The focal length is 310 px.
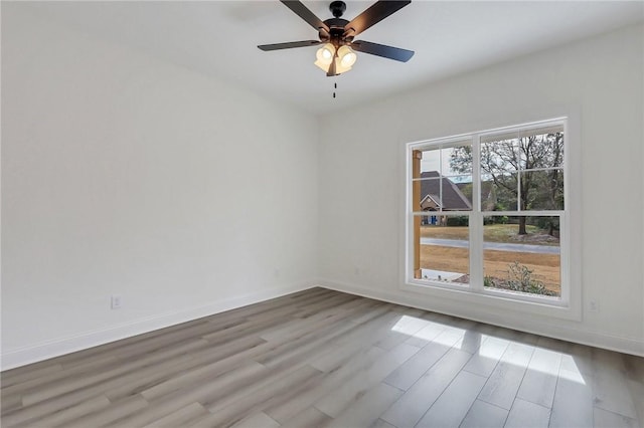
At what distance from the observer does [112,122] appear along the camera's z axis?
295cm

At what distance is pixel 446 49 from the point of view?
3053 mm

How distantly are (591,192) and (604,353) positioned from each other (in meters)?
1.43

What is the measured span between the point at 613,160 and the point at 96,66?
190 inches

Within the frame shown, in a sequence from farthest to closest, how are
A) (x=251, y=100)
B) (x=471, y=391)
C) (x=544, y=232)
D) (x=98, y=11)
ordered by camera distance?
(x=251, y=100) → (x=544, y=232) → (x=98, y=11) → (x=471, y=391)

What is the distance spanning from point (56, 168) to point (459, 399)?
365 centimetres

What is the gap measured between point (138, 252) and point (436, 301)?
3450mm

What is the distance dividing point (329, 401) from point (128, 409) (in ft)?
4.16

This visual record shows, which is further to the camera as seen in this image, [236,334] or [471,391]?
[236,334]

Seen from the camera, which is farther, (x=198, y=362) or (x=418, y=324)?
(x=418, y=324)

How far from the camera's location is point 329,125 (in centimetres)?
508

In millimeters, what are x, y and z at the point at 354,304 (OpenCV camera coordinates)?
(439, 1223, 4102)

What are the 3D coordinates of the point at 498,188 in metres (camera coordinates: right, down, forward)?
(2.02, -0.29, 3.49)

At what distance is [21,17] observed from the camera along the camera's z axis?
2.48m

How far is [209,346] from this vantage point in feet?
9.33

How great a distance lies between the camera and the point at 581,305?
289 centimetres

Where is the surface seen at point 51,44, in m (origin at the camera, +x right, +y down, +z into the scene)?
(-2.33, -1.46, 2.63)

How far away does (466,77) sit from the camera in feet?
11.8

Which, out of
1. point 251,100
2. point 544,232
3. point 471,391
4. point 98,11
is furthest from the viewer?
point 251,100

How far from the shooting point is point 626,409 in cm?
192

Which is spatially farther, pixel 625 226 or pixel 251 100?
pixel 251 100

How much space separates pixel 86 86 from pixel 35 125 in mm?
544

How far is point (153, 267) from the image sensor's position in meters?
3.24
